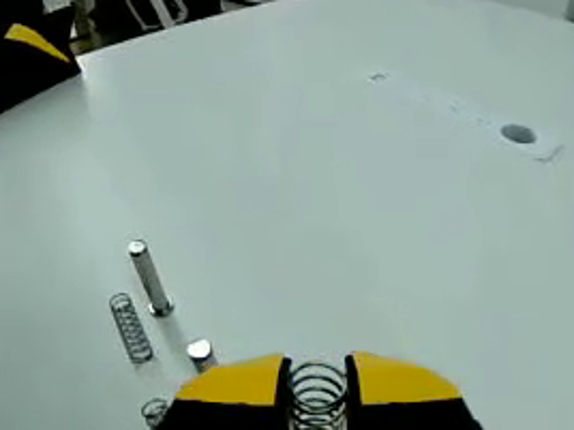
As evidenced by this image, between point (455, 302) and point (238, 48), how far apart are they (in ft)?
1.88

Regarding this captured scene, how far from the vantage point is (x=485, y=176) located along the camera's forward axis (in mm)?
385

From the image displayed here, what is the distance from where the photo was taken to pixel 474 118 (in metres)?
0.47

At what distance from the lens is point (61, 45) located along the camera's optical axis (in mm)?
639

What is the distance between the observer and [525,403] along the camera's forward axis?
0.708 ft

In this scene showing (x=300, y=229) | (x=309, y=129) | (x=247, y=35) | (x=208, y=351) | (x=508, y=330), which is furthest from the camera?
(x=247, y=35)

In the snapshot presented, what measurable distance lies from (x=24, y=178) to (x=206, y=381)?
44.6cm

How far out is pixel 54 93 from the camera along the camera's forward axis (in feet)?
2.06

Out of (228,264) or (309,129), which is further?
(309,129)

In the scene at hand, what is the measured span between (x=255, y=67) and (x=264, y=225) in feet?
1.14

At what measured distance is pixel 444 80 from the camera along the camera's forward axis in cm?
55.6

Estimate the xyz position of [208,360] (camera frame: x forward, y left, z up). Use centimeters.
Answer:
(20.3, 3.7, -6.9)

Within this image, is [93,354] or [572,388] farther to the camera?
[93,354]

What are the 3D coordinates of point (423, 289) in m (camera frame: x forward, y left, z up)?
(0.294, -0.090, -0.053)

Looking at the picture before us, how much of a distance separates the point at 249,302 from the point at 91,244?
0.493 feet

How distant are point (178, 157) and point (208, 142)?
0.04 metres

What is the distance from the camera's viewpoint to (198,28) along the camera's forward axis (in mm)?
824

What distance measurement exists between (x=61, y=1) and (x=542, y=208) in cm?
217.3

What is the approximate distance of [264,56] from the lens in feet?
2.17

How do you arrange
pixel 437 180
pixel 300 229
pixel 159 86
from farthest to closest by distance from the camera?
pixel 159 86, pixel 437 180, pixel 300 229

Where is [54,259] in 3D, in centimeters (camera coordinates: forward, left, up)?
(33.9, 19.1, -4.3)

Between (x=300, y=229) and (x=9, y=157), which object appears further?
(x=9, y=157)

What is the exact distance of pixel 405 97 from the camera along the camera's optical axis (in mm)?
524
